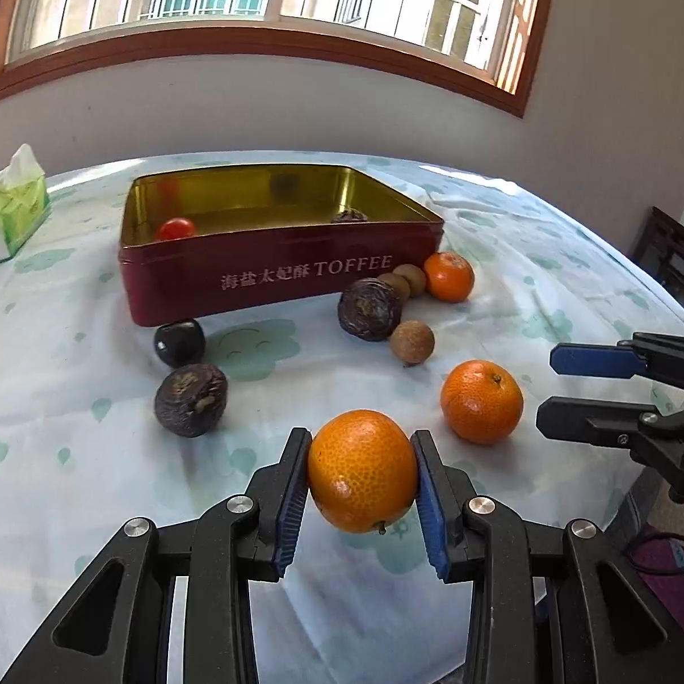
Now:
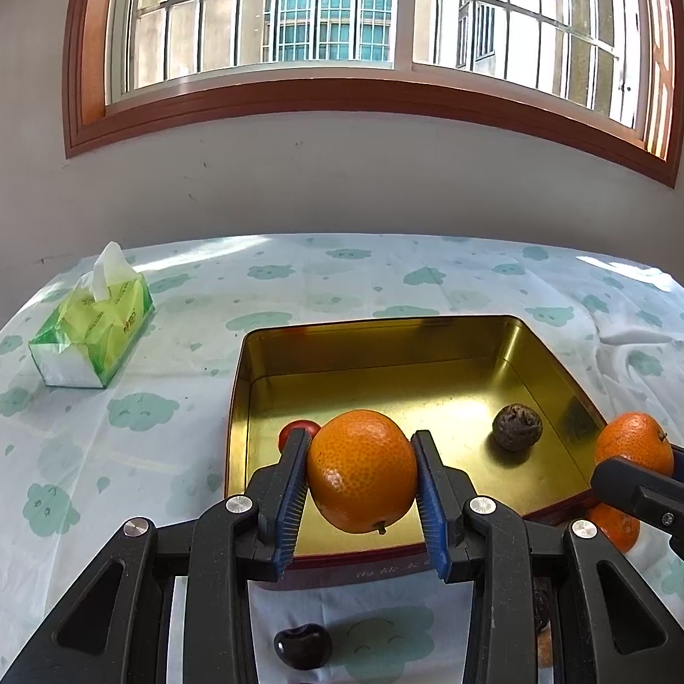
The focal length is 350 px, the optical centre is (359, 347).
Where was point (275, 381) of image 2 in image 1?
[155, 223]
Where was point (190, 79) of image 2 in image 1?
[81, 36]
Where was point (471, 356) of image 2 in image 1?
[313, 202]
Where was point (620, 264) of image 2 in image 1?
[464, 174]
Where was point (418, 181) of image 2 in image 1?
[275, 111]
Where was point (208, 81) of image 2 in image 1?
[96, 36]
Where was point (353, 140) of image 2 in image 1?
[220, 78]
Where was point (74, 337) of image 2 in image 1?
out of view
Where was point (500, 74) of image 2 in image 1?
[361, 24]
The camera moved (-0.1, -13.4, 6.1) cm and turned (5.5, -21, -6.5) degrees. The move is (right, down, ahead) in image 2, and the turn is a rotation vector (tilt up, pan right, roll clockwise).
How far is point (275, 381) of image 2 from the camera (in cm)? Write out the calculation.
Match in image 1: (155, 223)
Lens distortion: too large to triangulate
Depth by eye ≈ 28.2 cm
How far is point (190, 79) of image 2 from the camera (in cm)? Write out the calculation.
Match in image 1: (81, 36)
Lens distortion: too large to triangulate
Depth by eye ≈ 55.6 cm
